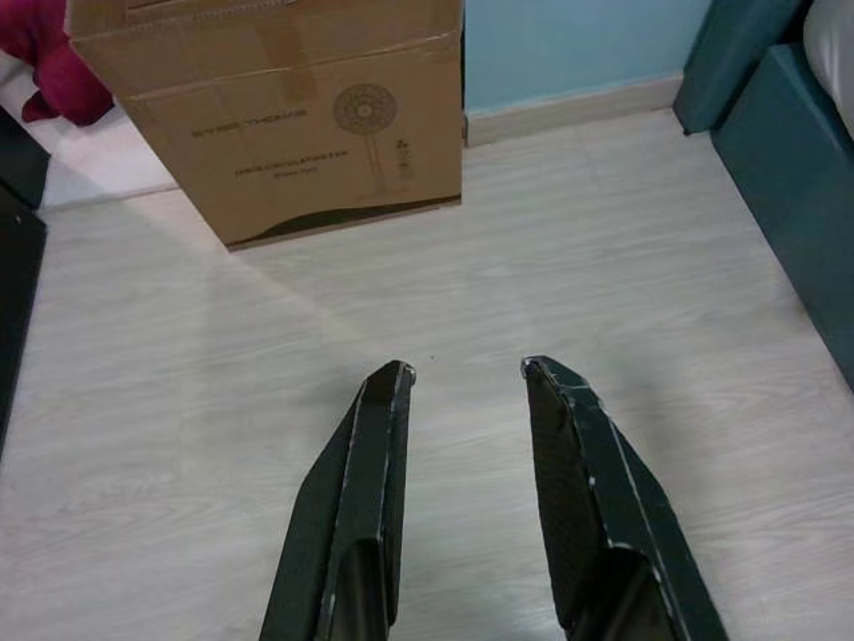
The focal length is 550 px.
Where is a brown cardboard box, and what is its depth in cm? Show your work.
Position in the image: (298, 116)
Endpoints: (136, 124), (461, 124)
Apparent span = 461 - 136 = 325 px
Physical span ≈ 42.1 cm
Depth = focal length · physical span / apparent span = 550 · 42.1 / 325 = 71.2 cm
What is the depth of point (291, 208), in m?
0.869
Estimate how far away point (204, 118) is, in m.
0.685
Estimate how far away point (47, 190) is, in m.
1.012
